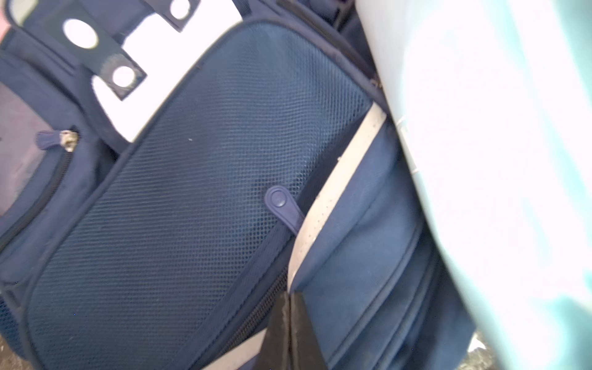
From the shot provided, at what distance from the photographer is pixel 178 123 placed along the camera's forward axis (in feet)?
0.388

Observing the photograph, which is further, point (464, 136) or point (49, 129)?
point (49, 129)

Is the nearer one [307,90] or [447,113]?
[447,113]

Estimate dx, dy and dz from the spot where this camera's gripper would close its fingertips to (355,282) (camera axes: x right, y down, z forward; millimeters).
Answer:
(33, -6, 6)

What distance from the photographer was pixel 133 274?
11.3 cm

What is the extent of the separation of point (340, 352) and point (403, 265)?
4.8cm

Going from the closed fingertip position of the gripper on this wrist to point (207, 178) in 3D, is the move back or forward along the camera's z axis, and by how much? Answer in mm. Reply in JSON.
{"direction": "forward", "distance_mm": 19}

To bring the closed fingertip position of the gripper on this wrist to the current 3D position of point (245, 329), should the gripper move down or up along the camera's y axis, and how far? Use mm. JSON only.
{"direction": "down", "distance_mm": 17}

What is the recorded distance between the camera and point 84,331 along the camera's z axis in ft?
0.374

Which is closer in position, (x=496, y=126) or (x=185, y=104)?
(x=496, y=126)

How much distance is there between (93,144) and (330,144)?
0.145 m

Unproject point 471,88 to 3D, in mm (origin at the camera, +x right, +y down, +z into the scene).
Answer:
(72, -35, 81)

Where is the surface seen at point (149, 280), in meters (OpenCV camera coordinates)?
(-0.075, 0.048, 0.112)

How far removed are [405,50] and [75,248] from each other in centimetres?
19.3

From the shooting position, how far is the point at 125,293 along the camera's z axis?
113mm

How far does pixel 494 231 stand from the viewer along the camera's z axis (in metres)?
0.081

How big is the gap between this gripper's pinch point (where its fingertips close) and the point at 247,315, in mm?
25

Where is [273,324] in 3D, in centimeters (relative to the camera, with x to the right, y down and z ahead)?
(-0.5, 4.5, 7.2)

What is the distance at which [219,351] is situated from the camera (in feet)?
0.341

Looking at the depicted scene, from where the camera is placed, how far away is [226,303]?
106 mm

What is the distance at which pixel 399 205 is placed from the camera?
0.099 meters

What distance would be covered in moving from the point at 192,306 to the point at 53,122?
139 mm

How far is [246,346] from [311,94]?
121 mm

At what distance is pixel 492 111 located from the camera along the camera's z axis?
0.080 meters

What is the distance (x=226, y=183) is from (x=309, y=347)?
0.078 m
